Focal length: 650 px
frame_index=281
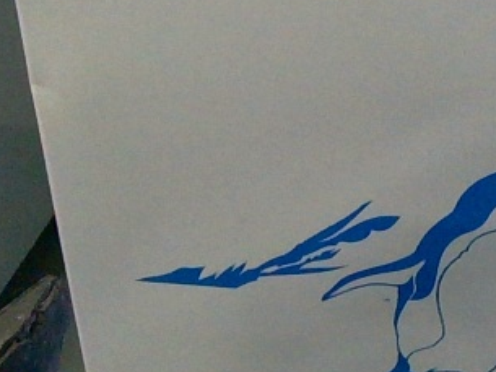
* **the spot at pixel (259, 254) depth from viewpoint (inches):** 10.9
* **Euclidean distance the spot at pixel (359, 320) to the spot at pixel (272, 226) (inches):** 2.5
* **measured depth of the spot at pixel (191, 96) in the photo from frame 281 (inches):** 9.4
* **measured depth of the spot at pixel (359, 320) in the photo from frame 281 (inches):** 11.4
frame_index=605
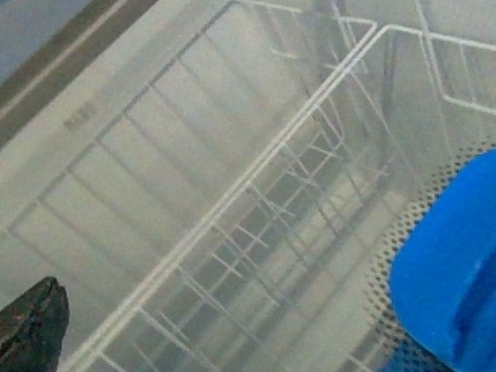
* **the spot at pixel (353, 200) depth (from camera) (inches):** 26.4
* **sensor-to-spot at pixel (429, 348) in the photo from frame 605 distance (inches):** 7.6
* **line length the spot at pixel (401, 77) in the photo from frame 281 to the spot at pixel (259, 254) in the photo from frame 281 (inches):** 3.8
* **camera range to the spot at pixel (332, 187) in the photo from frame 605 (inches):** 25.6
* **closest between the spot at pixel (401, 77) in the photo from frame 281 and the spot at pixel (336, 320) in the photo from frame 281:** spot at pixel (401, 77) in the photo from frame 281
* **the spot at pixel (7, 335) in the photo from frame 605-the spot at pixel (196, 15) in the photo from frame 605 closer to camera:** spot at pixel (7, 335) in the photo from frame 605
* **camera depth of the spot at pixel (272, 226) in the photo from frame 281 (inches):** 10.6
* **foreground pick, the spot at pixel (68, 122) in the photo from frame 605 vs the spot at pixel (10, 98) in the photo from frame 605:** spot at pixel (10, 98) in the photo from frame 605
